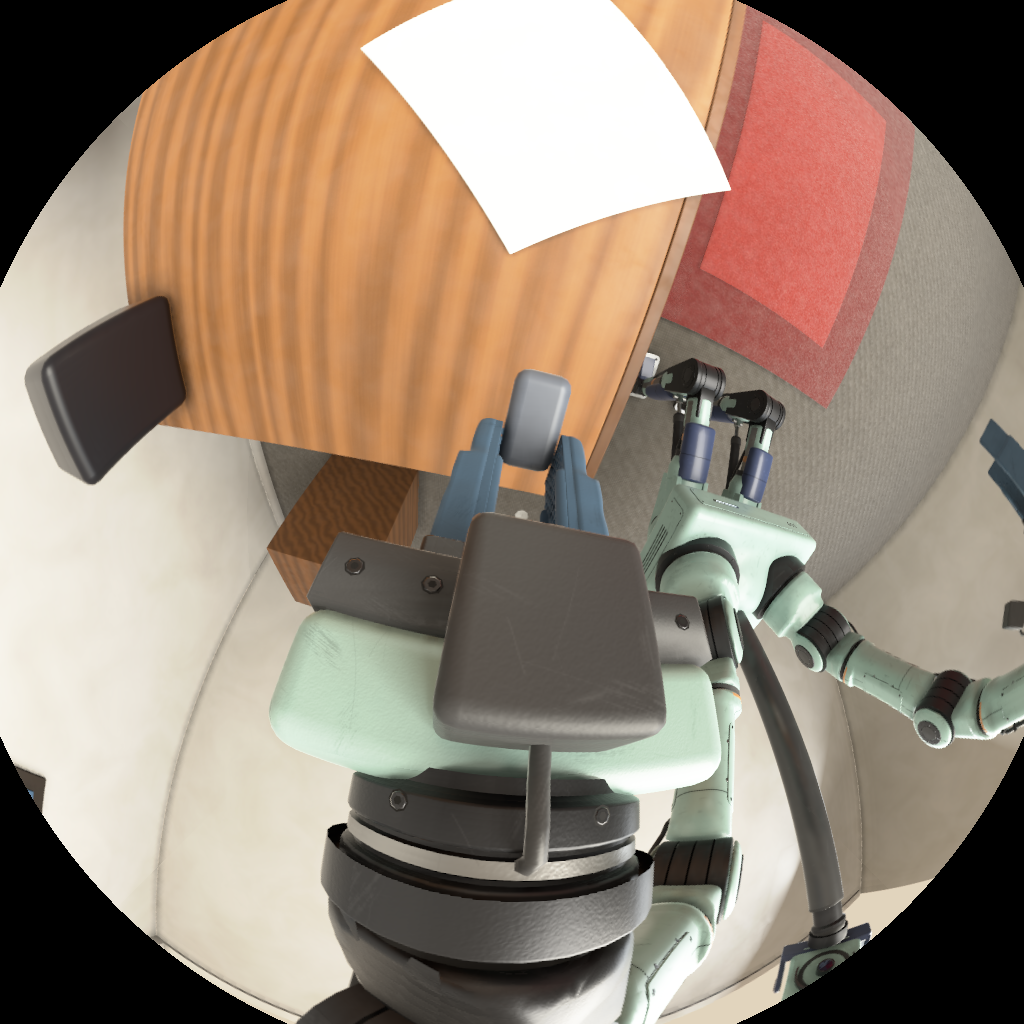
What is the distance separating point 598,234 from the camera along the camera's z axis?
212 millimetres

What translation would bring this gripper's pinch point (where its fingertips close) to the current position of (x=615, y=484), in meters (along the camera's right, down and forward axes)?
(0.412, -0.083, 1.160)

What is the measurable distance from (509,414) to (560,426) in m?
0.023

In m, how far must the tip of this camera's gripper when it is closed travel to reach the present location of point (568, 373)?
0.193

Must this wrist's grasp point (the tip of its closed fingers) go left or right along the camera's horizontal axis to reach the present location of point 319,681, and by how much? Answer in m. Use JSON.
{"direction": "left", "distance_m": 0.040}

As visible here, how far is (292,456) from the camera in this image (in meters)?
1.328

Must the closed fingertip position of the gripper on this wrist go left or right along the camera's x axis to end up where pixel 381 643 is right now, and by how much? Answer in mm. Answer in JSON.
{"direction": "left", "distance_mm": 31}

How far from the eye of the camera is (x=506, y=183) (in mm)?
183

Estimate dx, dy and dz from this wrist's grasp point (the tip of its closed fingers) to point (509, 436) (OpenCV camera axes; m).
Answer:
(-0.007, -0.005, -0.013)

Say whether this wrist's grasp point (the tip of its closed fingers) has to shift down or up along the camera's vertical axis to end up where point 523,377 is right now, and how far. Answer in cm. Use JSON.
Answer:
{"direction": "up", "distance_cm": 2.8}

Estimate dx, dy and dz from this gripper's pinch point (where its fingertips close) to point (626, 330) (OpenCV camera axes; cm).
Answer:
(10.1, -14.2, 11.6)

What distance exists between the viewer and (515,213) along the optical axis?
20.3 centimetres

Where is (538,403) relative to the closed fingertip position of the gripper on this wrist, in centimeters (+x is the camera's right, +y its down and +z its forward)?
(0.5, -1.7, -2.0)

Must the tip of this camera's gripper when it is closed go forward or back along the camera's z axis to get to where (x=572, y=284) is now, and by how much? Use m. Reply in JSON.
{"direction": "forward", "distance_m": 0.092}

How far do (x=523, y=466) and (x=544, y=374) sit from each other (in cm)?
4.2

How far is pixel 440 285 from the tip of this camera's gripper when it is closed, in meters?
0.216

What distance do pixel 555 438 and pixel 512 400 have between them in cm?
2.5

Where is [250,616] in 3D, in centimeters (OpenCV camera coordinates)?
(-127.7, 51.0, 124.3)

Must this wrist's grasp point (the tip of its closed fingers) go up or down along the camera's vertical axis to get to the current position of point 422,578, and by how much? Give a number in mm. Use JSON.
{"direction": "down", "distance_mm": 42}

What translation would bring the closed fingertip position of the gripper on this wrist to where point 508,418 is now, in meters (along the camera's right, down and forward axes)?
(-0.008, -0.012, -0.014)
